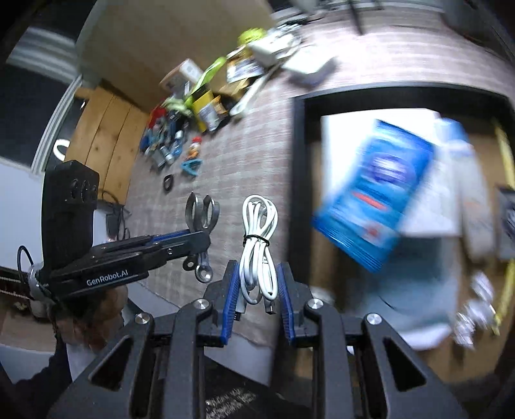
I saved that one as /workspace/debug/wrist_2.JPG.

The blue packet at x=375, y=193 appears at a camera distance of 145 mm.
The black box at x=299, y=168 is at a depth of 196 mm.
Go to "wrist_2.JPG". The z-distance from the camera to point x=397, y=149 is 138 mm.
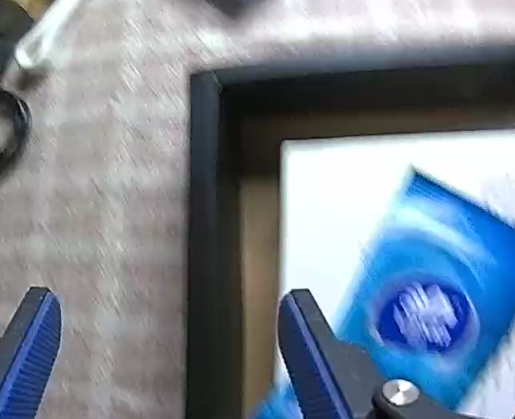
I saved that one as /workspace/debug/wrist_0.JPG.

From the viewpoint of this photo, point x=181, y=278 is 249 mm away.
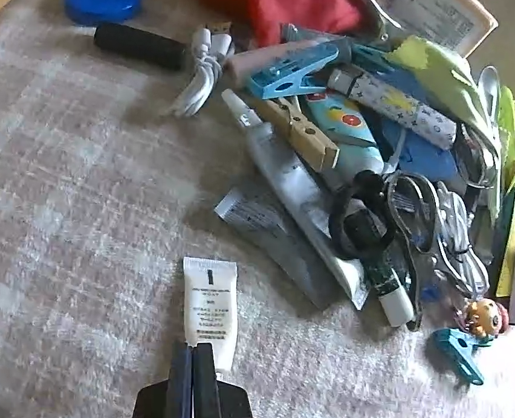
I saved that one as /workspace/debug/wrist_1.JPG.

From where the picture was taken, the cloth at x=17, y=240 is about 109 mm away.
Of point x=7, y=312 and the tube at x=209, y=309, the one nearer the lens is point x=7, y=312.
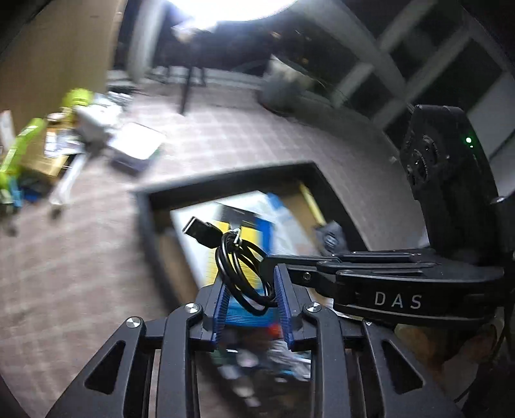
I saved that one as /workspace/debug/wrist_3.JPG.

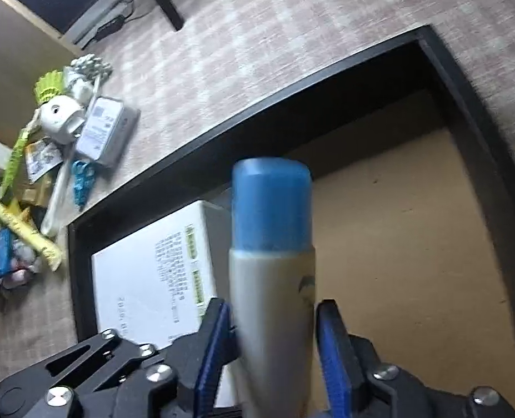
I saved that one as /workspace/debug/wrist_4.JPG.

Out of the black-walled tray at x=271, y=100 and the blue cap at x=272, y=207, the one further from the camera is the black-walled tray.
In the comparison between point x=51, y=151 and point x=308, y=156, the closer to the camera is point x=308, y=156.
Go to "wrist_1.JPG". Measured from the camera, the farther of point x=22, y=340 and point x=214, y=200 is point x=214, y=200.
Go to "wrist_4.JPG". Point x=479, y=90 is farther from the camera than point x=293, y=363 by 75 mm.
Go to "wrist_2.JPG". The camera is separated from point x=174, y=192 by 383 mm.
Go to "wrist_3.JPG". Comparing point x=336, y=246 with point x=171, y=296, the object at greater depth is point x=336, y=246.
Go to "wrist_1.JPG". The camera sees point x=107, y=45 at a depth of 155 mm.
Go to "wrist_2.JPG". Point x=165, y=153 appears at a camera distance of 418 mm.
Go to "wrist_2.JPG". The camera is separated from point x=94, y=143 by 448 mm.
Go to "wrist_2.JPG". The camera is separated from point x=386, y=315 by 149 mm.
